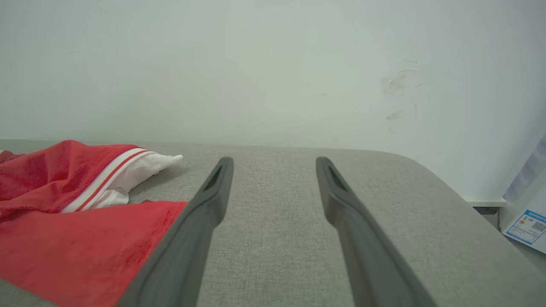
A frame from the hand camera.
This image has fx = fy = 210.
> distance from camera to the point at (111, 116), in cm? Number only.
58.0
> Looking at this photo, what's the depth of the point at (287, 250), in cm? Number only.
21.4
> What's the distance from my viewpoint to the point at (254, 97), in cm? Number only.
55.7
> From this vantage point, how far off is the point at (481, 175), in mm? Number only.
685
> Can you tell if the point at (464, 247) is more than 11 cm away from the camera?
yes
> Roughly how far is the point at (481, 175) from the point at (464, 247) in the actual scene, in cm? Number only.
67.3
